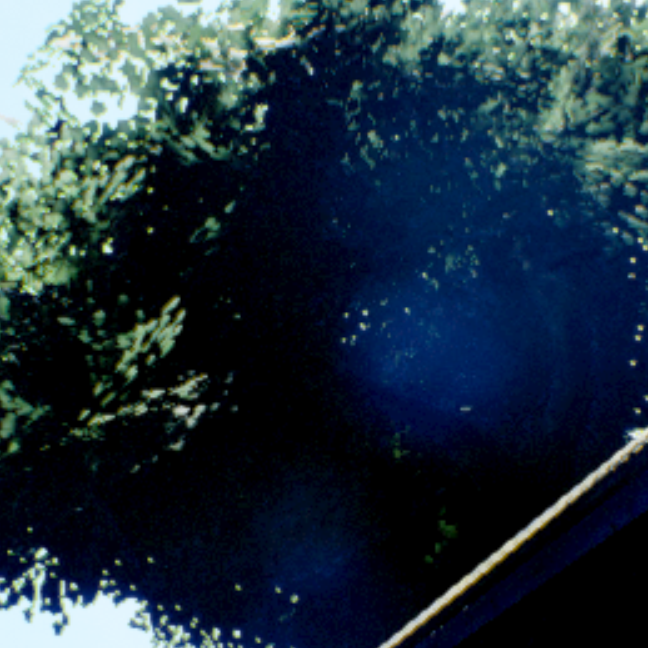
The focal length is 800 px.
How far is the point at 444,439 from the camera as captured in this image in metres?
19.6

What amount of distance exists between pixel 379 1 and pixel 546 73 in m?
3.96

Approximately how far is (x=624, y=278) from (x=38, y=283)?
603 inches

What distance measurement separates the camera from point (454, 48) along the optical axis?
1733 centimetres

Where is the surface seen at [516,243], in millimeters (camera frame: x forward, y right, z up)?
(22660, 5421, 2069)

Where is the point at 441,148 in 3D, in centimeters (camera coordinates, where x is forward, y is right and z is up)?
(1620, 234, 325)

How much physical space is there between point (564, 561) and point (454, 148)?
1538cm

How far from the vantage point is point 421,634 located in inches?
163

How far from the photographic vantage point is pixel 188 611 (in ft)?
81.5

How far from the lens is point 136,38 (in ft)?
65.5

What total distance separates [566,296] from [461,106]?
581cm

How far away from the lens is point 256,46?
18387mm

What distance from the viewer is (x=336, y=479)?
1964 centimetres

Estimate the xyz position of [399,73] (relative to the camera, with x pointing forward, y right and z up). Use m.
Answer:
(17.58, 1.62, 4.99)

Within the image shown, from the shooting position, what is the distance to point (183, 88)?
20828 mm

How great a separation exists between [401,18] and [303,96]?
2.84 m

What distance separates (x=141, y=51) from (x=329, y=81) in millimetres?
4504

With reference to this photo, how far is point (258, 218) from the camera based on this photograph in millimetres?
17609
